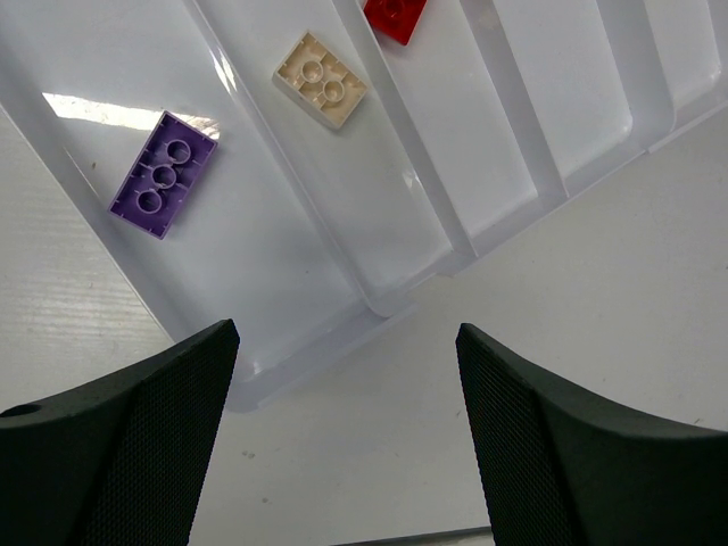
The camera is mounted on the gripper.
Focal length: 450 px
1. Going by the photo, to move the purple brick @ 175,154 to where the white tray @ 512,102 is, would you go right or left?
right
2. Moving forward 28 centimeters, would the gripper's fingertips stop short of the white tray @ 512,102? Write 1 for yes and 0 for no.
0
